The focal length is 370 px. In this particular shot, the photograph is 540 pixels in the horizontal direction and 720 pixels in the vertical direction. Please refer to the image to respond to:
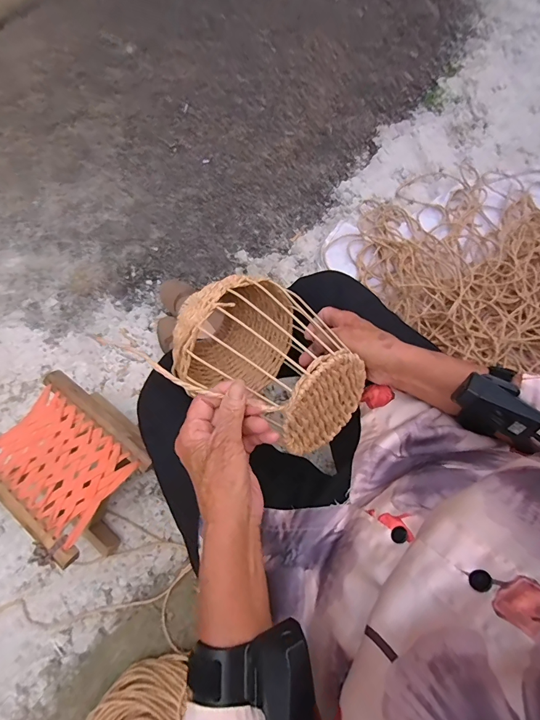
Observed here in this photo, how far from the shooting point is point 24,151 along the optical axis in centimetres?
121.6

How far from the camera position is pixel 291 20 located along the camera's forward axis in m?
1.490

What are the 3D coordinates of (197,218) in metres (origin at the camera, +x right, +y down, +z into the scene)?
(-0.211, -0.411, 1.074)

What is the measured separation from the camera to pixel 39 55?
145.1 cm

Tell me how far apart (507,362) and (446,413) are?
621 mm

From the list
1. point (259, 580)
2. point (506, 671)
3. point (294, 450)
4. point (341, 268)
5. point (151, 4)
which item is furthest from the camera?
point (151, 4)

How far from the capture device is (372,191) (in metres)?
1.105

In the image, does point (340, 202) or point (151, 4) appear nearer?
point (340, 202)

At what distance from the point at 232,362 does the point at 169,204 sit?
2.499ft

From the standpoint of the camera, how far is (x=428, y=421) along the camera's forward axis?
38.4cm

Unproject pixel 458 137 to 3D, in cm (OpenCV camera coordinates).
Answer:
(62.0, -73.2, 121.6)

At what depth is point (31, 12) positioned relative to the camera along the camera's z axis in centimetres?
149.4

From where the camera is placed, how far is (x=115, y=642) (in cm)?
72.4

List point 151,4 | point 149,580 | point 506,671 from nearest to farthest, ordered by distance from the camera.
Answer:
1. point 506,671
2. point 149,580
3. point 151,4

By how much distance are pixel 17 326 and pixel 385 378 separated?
3.236 feet

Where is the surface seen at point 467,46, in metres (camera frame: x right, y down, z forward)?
(0.755, -1.197, 1.411)

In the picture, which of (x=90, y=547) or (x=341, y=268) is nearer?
(x=90, y=547)

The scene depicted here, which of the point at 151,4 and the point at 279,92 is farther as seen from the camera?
the point at 151,4

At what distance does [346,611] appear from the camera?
269 mm

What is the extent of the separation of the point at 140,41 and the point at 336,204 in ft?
3.641

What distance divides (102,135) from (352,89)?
2.929 feet

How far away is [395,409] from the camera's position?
418mm

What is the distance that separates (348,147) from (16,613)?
4.850 feet
